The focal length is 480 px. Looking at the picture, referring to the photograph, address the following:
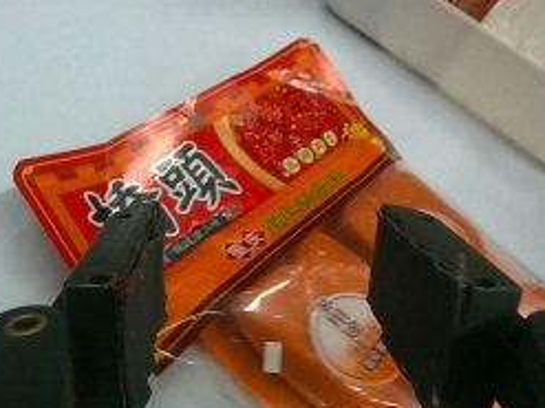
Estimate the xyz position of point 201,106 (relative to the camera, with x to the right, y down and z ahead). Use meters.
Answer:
(-0.034, -0.046, 0.227)

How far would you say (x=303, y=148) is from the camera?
0.24m

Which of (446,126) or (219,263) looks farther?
(446,126)

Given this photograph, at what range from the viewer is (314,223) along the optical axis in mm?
203

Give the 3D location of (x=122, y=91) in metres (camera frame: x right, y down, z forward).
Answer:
(-0.076, -0.057, 0.238)

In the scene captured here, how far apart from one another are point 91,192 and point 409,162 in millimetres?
181

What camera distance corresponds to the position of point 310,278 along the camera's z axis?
18.1 centimetres

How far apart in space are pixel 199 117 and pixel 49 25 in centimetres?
10.6

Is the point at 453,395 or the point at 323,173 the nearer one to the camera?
the point at 453,395

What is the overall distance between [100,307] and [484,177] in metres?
0.28

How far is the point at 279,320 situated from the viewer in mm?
166

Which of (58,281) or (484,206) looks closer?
(58,281)

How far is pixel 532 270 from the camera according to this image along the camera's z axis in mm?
263

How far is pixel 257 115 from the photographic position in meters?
0.24

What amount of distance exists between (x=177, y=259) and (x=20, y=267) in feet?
0.19

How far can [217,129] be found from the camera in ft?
0.74

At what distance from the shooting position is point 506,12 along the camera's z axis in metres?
0.38
